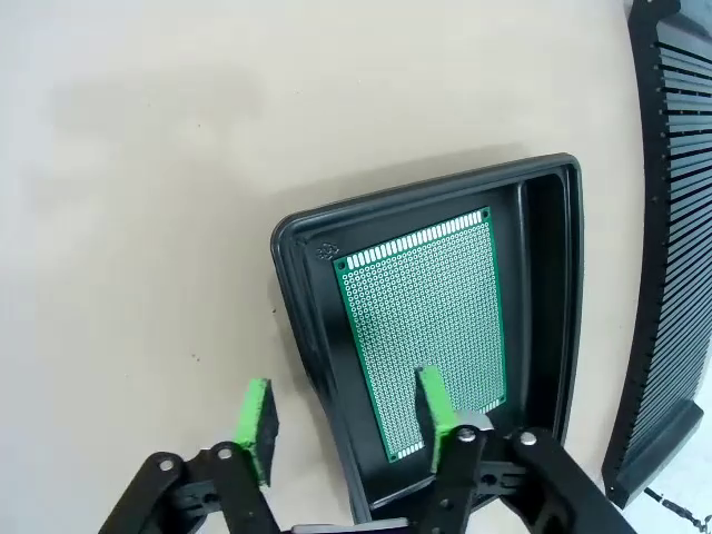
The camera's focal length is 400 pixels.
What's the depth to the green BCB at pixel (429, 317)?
18.2 cm.

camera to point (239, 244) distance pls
14.4 cm.

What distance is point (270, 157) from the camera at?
14.0 cm.

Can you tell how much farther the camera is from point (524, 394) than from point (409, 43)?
7.5 cm.

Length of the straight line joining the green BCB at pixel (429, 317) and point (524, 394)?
9.6 cm.

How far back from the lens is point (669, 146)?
20.4 cm.

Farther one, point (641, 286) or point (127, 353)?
Point (641, 286).

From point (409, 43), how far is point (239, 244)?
10.6 cm.

